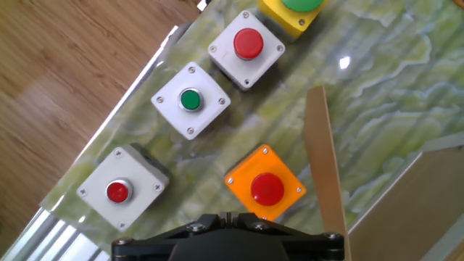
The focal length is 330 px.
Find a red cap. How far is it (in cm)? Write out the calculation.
Position in the image: (249, 42)
Endpoints: (248, 28), (248, 59)
Size in the image = 59 - 28 = 31 px
Real size ≈ 3.4 cm
Depth = focal length × real size / size in the image = 330 × 3.4 / 31 = 36.2 cm
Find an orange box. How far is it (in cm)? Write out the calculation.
Position in the image: (251, 181)
Endpoints: (243, 159), (285, 210)
Size in the image = √((285 - 243)² + (210 - 159)²) = 66 px
Real size ≈ 8.1 cm
Depth = focal length × real size / size in the image = 330 × 8.1 / 66 = 40.5 cm
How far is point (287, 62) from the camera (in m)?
0.469
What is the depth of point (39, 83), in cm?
130.3
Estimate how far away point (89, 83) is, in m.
1.310
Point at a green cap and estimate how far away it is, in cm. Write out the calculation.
Position in the image: (191, 98)
Endpoints: (180, 100), (201, 100)
Size in the image = 201 - 180 = 21 px
Real size ≈ 2.3 cm
Depth = focal length × real size / size in the image = 330 × 2.3 / 21 = 36.1 cm
